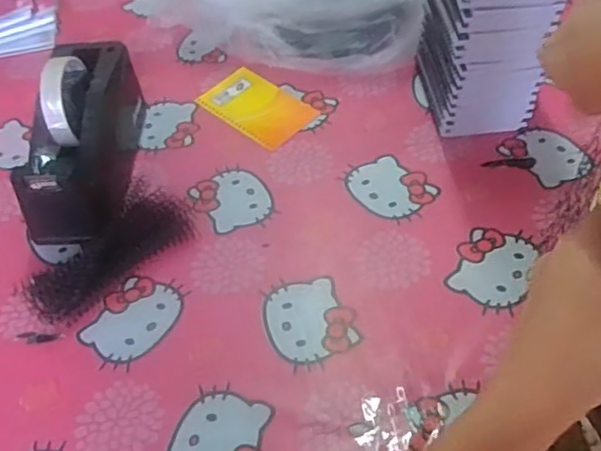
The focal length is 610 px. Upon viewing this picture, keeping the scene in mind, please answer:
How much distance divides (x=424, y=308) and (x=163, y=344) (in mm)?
224

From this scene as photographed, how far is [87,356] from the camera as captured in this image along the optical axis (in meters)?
0.513

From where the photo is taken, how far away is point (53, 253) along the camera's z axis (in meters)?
0.588

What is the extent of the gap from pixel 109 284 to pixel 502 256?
1.168ft

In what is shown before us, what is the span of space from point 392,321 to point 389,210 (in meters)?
0.121

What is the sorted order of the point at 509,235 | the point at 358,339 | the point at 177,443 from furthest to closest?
the point at 509,235 > the point at 358,339 > the point at 177,443

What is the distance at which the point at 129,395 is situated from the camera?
490mm

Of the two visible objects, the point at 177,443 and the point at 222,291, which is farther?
the point at 222,291

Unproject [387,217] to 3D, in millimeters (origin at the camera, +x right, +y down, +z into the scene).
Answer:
(83, -8, 587)

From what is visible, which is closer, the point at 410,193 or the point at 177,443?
the point at 177,443

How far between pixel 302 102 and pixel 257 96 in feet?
0.183

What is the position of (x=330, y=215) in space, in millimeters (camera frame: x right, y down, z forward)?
(29, -10, 594)

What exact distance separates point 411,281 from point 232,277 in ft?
0.529

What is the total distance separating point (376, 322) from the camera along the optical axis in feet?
1.696

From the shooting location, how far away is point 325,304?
53.0 centimetres

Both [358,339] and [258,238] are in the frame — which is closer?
[358,339]

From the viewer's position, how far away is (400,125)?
665 millimetres

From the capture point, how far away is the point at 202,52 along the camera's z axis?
789mm

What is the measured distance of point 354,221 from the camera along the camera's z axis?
587mm

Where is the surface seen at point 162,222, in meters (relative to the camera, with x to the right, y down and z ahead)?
(-0.134, -0.003, 0.593)

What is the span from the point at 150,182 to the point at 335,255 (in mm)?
212

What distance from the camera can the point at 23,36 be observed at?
838 millimetres

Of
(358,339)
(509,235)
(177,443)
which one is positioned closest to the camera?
(177,443)
